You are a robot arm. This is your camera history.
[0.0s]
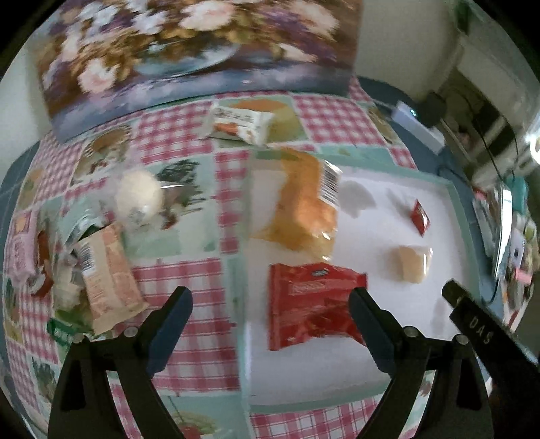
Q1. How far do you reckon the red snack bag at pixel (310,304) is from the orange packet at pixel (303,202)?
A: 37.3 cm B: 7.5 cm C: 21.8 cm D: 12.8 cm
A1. B: 7.5 cm

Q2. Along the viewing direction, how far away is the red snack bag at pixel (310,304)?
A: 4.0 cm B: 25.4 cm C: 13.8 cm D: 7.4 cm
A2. C: 13.8 cm

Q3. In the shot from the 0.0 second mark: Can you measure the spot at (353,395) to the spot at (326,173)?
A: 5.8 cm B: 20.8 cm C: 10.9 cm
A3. B: 20.8 cm

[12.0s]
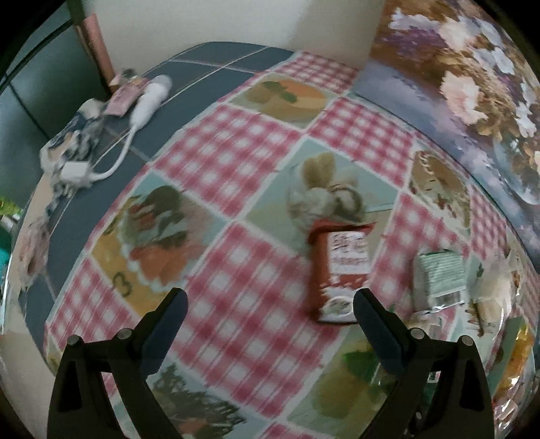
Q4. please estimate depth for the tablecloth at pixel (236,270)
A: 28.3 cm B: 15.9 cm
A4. B: 15.9 cm

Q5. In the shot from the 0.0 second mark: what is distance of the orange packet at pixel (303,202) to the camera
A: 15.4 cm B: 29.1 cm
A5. A: 15.4 cm

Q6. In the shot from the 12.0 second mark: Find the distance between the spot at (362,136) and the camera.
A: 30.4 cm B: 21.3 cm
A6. B: 21.3 cm

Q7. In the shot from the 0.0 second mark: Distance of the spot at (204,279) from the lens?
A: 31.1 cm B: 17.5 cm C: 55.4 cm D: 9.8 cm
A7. B: 17.5 cm

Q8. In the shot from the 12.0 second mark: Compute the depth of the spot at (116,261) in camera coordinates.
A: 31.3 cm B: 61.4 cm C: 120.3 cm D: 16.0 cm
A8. D: 16.0 cm

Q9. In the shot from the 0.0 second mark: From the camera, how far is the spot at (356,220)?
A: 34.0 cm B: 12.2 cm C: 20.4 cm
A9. C: 20.4 cm

